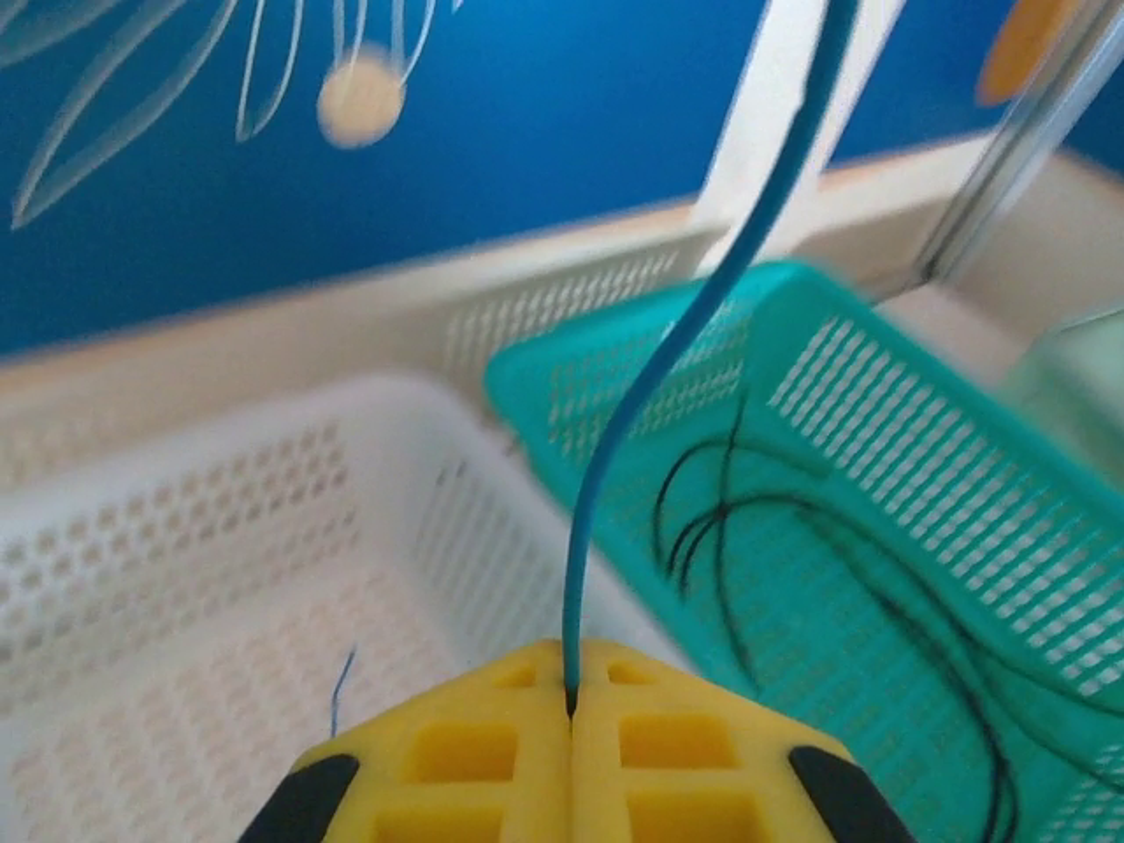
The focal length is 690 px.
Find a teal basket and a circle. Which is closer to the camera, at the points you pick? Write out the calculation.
Teal basket: pixel (884, 483), depth: about 44.5 cm
Circle: pixel (360, 100), depth: about 27.6 cm
Compare the depths: 27.6 < 44.5
Closer: circle
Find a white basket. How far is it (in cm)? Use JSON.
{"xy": [194, 580], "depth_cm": 31.2}
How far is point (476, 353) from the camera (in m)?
0.426
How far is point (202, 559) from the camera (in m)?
0.310
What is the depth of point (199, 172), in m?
0.260
